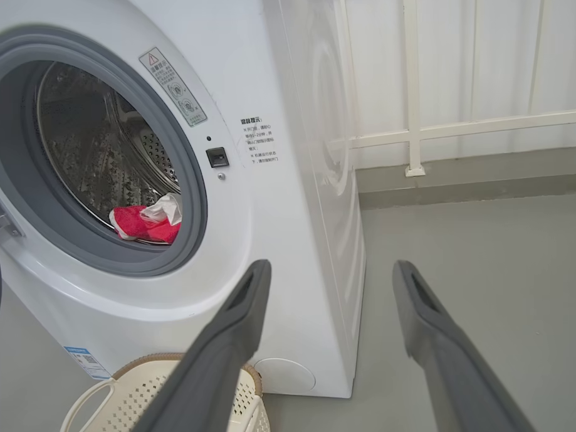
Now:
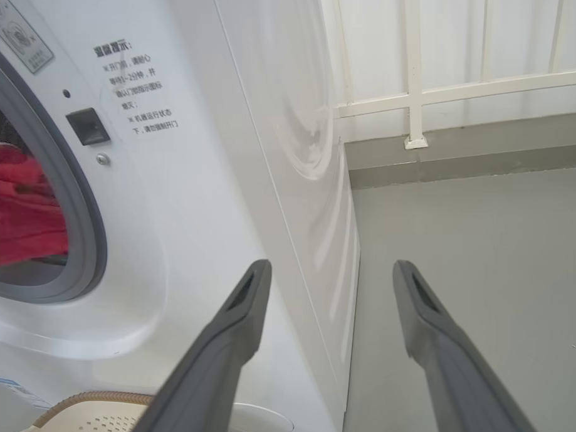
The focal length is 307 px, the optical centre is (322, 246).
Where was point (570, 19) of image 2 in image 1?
[545, 72]
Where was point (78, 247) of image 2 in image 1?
[185, 233]
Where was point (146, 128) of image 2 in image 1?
[260, 160]
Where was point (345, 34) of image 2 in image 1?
[357, 80]
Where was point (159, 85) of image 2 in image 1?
[272, 139]
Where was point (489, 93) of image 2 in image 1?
[477, 131]
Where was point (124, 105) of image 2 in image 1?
[250, 148]
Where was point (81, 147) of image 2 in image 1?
[210, 169]
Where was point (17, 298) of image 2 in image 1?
[119, 273]
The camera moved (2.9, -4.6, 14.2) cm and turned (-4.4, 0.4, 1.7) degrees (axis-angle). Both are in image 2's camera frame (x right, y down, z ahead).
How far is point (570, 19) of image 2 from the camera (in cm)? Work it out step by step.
Same point in image 1: (545, 72)
Lens distortion: too large to triangulate
Depth by eye ≈ 80.9 cm
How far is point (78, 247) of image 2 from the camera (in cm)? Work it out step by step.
Same point in image 1: (185, 233)
Lens distortion: small
Without the rotation = (185, 233) rotated by (4.4, -0.4, -1.7) degrees = (181, 213)
Disparity in x = 181 - 78 = 103 px
Pixels from centre = 181 - 322 = -141 px
Depth = (focal length · move right - pixels from centre · move ahead) / disparity = (307 · 2.9 - (-141) · 14.2) / 103 = (890.3 - (-2002.2)) / 103 = 2892.5 / 103 = 28.1 cm
